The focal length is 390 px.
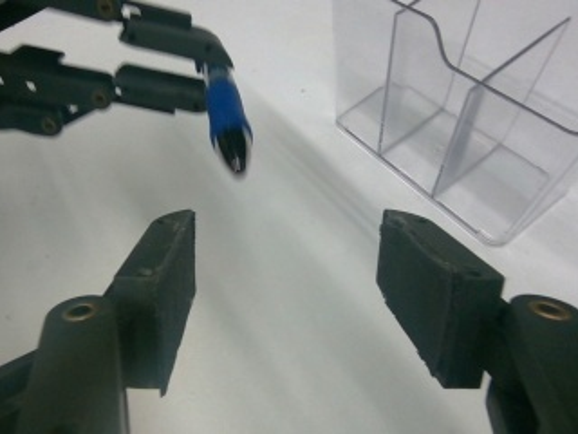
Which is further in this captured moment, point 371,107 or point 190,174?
point 190,174

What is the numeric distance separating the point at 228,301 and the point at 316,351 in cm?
5.4

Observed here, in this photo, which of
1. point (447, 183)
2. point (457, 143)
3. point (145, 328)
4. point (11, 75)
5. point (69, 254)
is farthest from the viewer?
point (69, 254)

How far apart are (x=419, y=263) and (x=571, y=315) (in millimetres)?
26

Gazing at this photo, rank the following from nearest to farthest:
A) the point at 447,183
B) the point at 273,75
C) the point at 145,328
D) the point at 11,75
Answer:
the point at 145,328 → the point at 11,75 → the point at 447,183 → the point at 273,75

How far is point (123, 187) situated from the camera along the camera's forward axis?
26.1 centimetres

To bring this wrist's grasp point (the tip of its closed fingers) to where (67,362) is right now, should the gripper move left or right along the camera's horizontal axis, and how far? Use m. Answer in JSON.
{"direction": "left", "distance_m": 0.029}

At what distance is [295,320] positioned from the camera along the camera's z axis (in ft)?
0.669

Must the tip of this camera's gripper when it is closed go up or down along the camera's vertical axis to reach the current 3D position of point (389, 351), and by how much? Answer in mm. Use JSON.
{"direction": "down", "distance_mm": 58}

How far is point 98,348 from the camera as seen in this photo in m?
0.055

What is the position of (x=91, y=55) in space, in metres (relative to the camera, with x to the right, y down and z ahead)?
(-0.180, -0.148, 0.341)

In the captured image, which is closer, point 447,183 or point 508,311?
point 508,311

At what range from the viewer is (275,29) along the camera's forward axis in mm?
326

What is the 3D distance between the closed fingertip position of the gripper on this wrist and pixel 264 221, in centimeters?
12.3

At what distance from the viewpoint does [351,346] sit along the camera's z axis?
195 mm

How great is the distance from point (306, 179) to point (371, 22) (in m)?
0.097

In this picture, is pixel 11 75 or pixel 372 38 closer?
pixel 11 75

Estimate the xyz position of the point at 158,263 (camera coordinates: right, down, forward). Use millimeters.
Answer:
(-25, 9, 72)

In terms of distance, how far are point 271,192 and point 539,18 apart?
0.528 ft

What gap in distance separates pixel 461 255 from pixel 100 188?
0.813 ft

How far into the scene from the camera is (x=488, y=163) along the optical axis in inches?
6.85

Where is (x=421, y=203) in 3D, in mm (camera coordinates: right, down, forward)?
(74, -8, 230)

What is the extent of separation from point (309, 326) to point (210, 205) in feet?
0.319

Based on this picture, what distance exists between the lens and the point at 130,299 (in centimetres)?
6.5

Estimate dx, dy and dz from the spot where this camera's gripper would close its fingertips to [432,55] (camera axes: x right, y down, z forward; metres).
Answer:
(0.059, -0.071, 0.049)

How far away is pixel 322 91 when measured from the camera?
28.3cm

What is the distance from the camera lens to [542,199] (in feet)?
0.596
